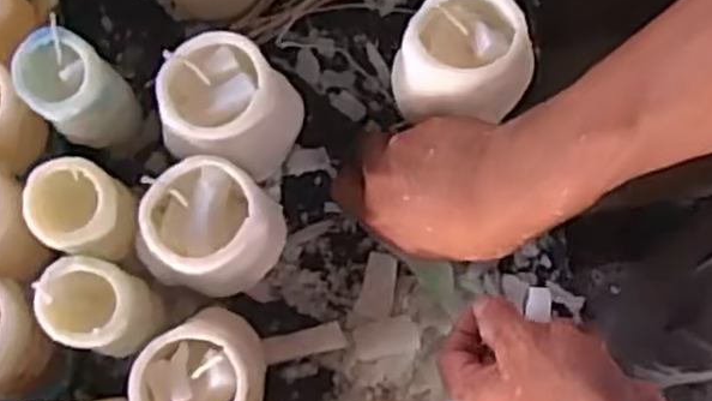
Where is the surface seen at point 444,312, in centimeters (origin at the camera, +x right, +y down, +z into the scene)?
(5.5, 7.0, 56.9)

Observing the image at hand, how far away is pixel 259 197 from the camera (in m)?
0.502

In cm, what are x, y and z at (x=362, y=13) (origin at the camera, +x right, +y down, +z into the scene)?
(0.4, -12.6, 61.5)

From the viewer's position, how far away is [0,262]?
0.509 m

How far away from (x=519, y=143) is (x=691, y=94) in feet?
0.288

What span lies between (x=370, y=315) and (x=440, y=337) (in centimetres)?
4.6

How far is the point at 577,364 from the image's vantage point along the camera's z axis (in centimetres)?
42.7

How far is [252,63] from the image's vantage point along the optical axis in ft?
1.676

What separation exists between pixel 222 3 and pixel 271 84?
4.01 inches

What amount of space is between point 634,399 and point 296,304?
0.773 ft

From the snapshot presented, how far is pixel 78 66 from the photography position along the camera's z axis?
19.98 inches

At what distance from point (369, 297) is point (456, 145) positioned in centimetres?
12.8

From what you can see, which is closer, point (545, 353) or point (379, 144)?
point (545, 353)

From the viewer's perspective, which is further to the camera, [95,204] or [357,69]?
[357,69]

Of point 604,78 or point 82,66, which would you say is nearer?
point 604,78

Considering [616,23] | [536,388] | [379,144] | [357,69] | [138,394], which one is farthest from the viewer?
[616,23]

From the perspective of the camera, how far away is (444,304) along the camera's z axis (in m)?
0.571

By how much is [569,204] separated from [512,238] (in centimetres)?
3.9

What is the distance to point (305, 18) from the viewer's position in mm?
615

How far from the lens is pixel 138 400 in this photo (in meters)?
0.471

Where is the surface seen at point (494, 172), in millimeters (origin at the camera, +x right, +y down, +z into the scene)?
(72, -15, 472)

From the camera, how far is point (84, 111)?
511mm

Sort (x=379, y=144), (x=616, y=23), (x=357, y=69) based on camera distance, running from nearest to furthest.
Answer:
1. (x=379, y=144)
2. (x=357, y=69)
3. (x=616, y=23)
